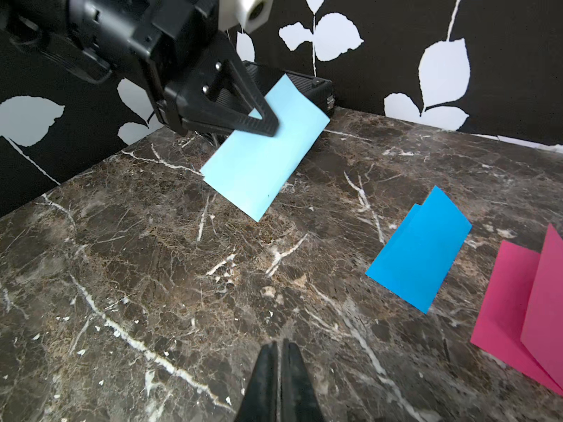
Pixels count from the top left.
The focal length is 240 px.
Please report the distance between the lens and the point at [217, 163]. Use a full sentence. Looking through the camera, the point at [217, 163] is about 19.2 centimetres away.
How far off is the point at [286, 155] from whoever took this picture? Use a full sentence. The z-distance from the camera to the point at [286, 155] is 20.0 centimetres.
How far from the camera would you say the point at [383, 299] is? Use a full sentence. The range from the camera to the point at [383, 299] is 22.9 centimetres.
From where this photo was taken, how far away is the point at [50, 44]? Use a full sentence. From where the picture was taken, the point at [50, 44] is about 14.7 centimetres away.
